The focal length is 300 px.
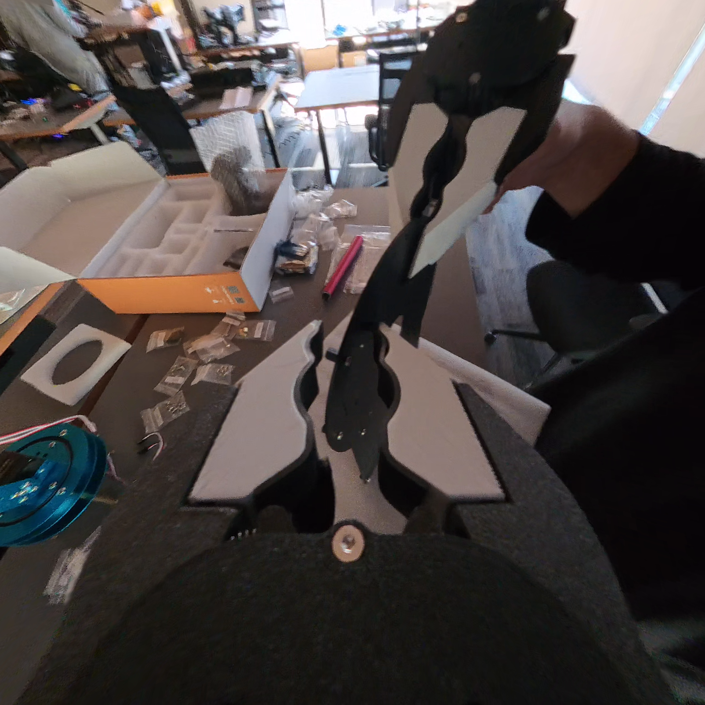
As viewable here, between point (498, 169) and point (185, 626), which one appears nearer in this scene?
point (185, 626)

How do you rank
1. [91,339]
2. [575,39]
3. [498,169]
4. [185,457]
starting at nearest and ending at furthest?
[185,457] < [498,169] < [91,339] < [575,39]

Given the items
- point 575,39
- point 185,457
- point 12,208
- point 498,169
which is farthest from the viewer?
point 575,39

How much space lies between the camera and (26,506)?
11.74 inches

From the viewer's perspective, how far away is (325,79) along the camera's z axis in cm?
233.9

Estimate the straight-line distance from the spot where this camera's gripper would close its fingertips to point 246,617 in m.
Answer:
0.12

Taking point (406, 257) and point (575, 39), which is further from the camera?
point (575, 39)

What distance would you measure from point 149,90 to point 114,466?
2235mm

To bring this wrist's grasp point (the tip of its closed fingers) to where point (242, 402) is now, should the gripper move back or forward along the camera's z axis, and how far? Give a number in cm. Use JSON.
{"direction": "back", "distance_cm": 6.6}

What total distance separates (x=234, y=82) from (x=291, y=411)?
10.540 feet

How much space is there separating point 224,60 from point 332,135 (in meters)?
1.40

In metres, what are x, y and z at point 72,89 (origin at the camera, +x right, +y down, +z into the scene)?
(-2.488, -2.338, 2.625)

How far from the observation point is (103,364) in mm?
473

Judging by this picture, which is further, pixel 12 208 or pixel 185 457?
pixel 12 208

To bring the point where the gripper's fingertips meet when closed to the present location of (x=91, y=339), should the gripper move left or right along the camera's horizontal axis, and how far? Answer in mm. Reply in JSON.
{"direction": "left", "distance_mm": 451}

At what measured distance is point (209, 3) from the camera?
4.39m

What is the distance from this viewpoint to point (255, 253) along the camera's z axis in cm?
49.5

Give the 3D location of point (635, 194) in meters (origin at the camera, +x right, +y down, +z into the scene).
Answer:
(0.237, -0.132, 0.247)

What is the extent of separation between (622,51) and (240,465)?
3.40 meters

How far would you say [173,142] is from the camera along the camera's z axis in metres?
2.00

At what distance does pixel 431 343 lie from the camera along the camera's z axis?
447mm

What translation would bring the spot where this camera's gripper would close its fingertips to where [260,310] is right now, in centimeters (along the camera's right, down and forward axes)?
(-16.2, -6.1, 37.0)

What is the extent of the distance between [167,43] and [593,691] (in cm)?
532.4

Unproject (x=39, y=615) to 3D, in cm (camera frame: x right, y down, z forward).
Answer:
(-32.7, 27.5, 30.9)

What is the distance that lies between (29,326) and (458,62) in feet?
4.89

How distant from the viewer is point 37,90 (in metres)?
2.69

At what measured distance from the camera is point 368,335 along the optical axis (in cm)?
15.5
